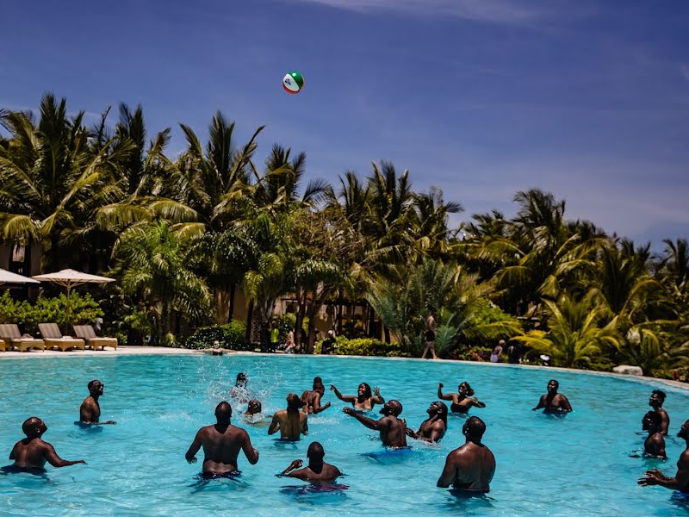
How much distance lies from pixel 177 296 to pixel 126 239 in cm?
336

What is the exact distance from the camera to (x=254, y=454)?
8099 millimetres

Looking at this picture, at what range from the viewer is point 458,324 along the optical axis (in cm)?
2626

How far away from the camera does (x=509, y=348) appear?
1030 inches

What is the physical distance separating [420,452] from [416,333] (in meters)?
16.3

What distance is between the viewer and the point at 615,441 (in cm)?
1246

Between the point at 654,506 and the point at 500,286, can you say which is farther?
the point at 500,286

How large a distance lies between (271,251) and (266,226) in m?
0.94

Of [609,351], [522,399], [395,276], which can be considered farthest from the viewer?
[395,276]

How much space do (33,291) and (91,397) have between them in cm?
2237

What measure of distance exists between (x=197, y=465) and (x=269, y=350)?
17556mm

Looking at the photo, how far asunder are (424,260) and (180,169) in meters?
12.4

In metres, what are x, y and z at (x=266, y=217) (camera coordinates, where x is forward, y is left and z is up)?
(27.21, 2.86, 1.50)

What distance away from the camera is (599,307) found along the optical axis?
2555 cm

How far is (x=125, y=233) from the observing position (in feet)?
95.8

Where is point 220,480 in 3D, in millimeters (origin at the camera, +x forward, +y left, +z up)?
(8426, 1402, -2517)

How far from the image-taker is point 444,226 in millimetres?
37074

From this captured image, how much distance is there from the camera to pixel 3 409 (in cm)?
1337

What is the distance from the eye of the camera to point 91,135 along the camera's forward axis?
33.7 metres

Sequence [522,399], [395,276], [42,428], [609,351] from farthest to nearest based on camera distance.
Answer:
1. [395,276]
2. [609,351]
3. [522,399]
4. [42,428]

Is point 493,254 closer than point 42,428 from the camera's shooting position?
No

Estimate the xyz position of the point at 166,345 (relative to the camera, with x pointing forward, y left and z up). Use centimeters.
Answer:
(2731, 654, -318)

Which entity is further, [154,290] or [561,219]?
[561,219]
